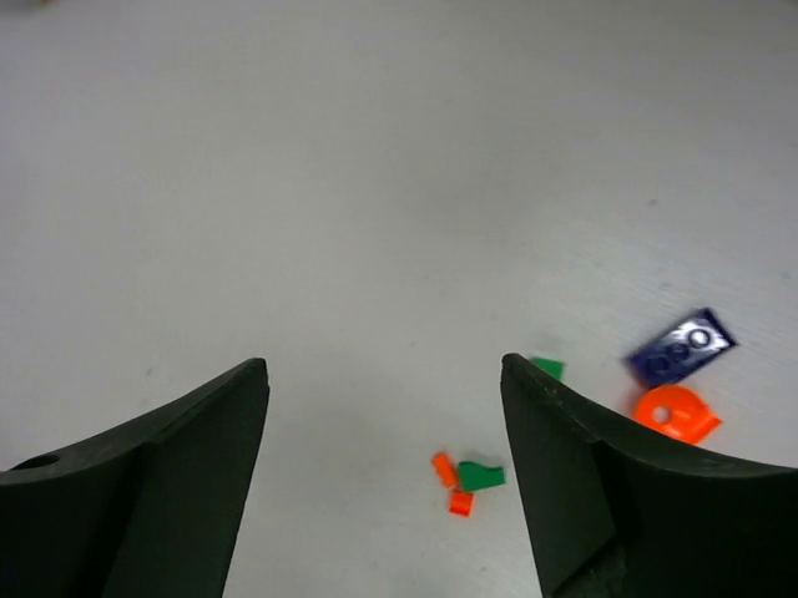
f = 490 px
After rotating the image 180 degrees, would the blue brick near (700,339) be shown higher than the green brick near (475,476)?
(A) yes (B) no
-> (B) no
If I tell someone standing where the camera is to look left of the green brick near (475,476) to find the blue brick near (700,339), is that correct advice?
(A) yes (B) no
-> (B) no
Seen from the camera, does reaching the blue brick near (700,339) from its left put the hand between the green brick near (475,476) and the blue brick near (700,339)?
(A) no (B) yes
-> (B) yes
